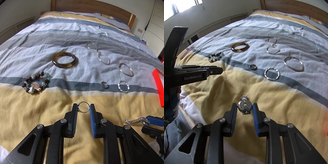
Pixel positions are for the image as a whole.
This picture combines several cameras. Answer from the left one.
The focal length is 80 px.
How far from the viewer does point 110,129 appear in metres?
0.063

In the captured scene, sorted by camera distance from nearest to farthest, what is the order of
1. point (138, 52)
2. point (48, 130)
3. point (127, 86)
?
point (48, 130) < point (127, 86) < point (138, 52)

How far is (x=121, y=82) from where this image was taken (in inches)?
8.32

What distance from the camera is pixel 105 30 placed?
25.21 inches

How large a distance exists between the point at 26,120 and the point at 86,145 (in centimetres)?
12.5

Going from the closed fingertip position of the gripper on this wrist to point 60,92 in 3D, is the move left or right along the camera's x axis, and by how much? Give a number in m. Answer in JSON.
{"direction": "left", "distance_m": 0.049}

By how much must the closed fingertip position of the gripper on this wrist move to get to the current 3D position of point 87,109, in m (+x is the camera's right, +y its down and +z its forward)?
(0.009, 0.014, 0.022)

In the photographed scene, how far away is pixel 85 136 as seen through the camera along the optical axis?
113 mm

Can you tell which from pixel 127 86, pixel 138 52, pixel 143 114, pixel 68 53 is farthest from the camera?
pixel 138 52

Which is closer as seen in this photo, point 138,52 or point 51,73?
point 51,73

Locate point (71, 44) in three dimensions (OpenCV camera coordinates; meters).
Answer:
(-0.047, -0.164, 0.306)

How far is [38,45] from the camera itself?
0.900 ft

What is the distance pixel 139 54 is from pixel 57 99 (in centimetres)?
59.2

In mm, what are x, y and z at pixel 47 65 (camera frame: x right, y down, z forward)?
(-98, -47, 206)

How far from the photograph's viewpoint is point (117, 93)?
7.43 inches

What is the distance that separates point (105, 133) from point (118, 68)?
237 millimetres

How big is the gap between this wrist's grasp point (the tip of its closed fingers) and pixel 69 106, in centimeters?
3.5

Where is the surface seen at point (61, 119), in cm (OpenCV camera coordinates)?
(-2.4, 4.2, 7.8)

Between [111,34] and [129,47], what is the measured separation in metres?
0.210

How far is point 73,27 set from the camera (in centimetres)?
50.9

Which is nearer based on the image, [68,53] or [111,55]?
[68,53]

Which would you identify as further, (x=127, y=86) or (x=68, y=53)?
(x=68, y=53)

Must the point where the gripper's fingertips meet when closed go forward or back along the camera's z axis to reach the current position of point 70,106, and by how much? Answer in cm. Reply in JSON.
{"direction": "forward", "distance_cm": 2.1}

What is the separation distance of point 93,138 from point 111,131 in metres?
0.077

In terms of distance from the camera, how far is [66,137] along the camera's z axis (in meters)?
0.064

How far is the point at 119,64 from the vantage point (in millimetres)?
271

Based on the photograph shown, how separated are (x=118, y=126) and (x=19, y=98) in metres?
0.200
